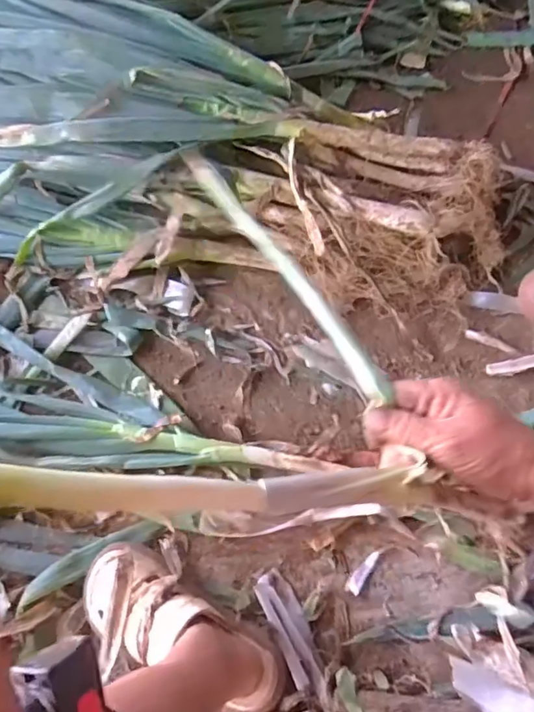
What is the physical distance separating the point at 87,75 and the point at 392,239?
20.35 inches

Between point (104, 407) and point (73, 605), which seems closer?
point (73, 605)

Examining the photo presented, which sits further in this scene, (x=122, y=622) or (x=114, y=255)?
(x=114, y=255)

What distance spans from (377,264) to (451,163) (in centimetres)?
21.0

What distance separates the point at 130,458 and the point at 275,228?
1.390 ft

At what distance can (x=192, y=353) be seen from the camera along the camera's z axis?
0.784 metres

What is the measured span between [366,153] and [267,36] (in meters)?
0.446

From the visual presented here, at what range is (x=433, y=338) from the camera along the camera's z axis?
80.6 cm

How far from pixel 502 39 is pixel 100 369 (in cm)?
106.7

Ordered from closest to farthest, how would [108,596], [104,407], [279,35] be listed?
[108,596] < [104,407] < [279,35]

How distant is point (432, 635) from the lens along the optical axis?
2.039 ft

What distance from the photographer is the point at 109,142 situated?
757 mm

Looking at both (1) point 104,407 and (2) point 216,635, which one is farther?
(1) point 104,407

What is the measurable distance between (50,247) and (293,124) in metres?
0.425

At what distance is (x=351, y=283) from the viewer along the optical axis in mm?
808

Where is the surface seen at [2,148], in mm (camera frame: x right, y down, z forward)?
(-395, -310, 776)

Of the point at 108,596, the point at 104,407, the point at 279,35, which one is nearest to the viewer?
the point at 108,596

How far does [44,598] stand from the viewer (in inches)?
24.84

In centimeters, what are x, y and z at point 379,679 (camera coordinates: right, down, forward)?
(13.2, 37.7, 60.6)

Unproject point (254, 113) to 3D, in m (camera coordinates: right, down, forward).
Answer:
(-0.020, -0.375, 0.802)

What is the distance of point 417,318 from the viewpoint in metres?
0.821

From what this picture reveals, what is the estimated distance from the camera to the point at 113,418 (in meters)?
0.745

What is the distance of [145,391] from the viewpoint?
74.9 cm
